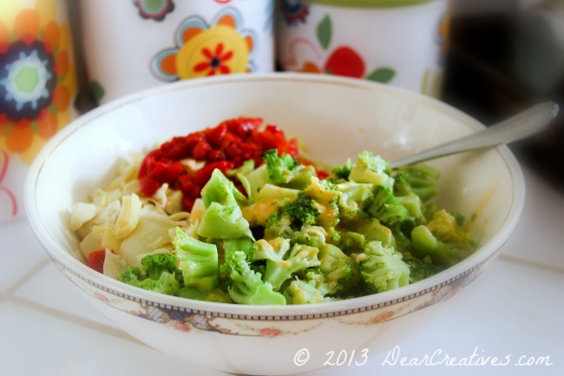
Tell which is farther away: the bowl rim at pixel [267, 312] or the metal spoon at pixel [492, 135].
the metal spoon
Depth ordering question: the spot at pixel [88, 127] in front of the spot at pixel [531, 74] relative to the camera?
yep
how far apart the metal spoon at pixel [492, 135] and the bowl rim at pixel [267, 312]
approx. 7.9 in
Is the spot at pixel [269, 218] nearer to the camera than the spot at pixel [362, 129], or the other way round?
the spot at pixel [269, 218]
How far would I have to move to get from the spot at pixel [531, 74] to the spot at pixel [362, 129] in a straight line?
approx. 5.0 in
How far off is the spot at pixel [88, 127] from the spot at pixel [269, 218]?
approx. 5.7 in
